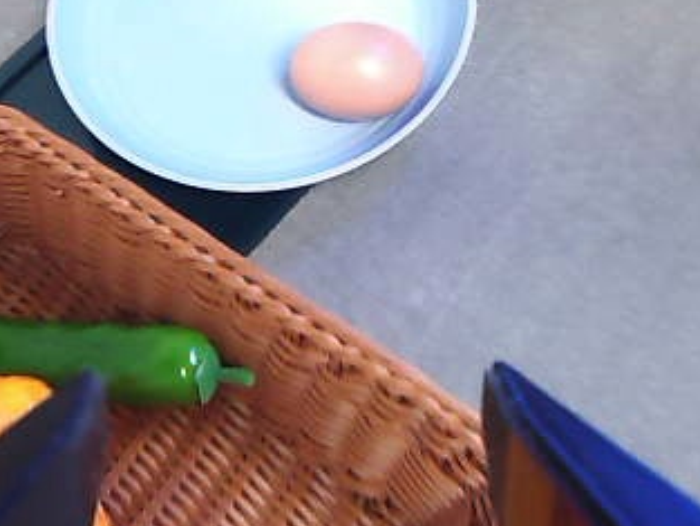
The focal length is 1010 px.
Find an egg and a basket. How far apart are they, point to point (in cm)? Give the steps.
Egg: pixel (352, 70), depth ≈ 46.3 cm
Basket: pixel (303, 518), depth ≈ 39.9 cm
Gap in the image plane ≈ 18.2 cm
Depth gap = 46.3 − 39.9 = 6.4 cm
Total distance = √(gap in the image plane² + depth gap²) = √(18.2² + 6.4²) = 19.3 cm
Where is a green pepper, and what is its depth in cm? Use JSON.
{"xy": [153, 363], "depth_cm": 39.3}
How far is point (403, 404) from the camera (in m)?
0.37
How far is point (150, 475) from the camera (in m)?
0.41
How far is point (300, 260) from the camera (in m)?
0.46
